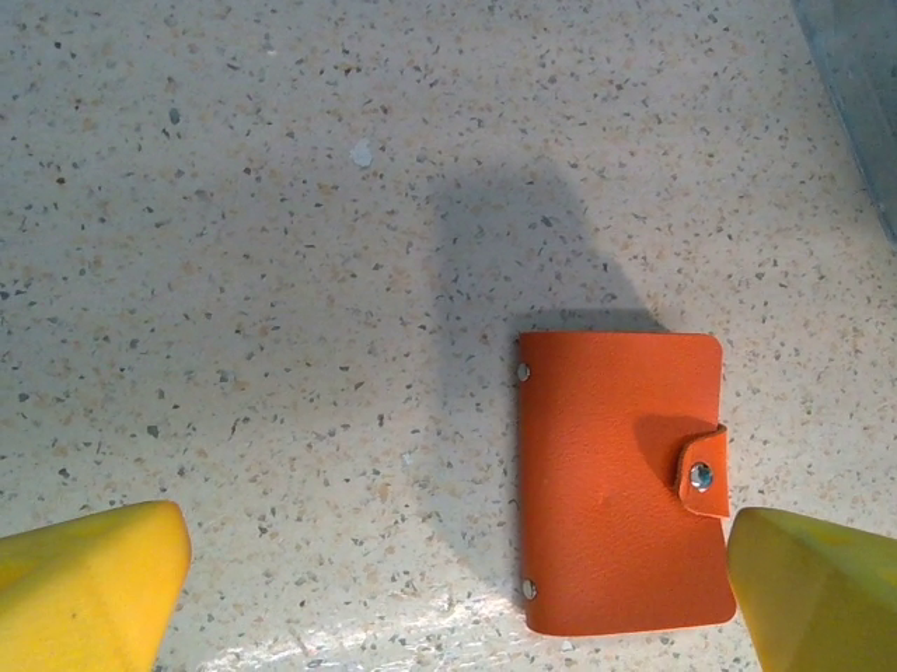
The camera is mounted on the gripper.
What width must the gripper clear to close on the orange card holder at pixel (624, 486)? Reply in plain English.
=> The estimated width of the orange card holder at pixel (624, 486) is 76 millimetres.
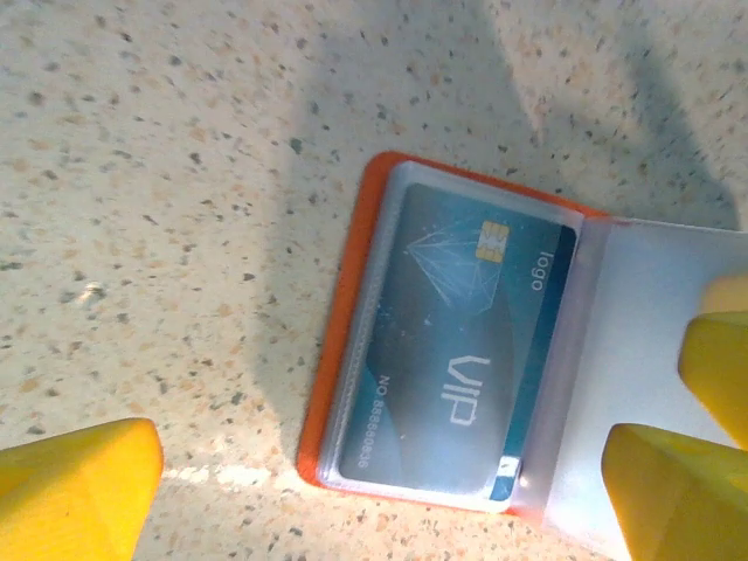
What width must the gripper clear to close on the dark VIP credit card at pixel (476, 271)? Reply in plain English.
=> The estimated width of the dark VIP credit card at pixel (476, 271) is 53 millimetres.
